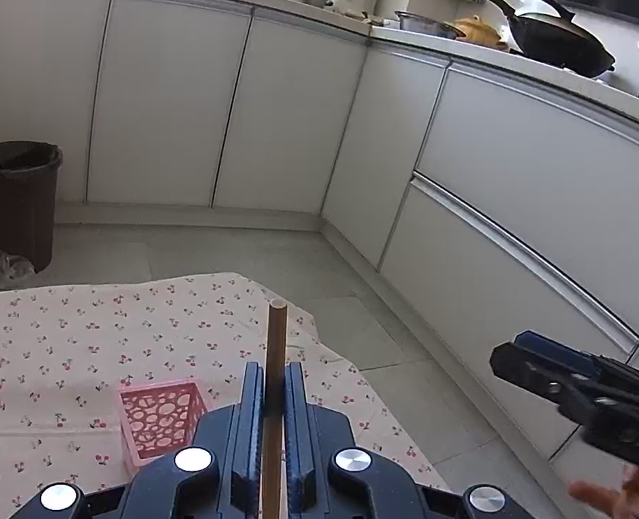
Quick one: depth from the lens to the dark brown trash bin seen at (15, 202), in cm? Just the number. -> 78.5
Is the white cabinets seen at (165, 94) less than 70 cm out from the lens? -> nope
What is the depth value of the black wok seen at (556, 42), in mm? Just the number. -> 899
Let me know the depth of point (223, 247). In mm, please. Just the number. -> 1326
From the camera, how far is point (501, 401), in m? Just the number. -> 0.872
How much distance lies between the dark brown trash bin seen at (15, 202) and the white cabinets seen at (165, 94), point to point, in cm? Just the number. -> 51.7
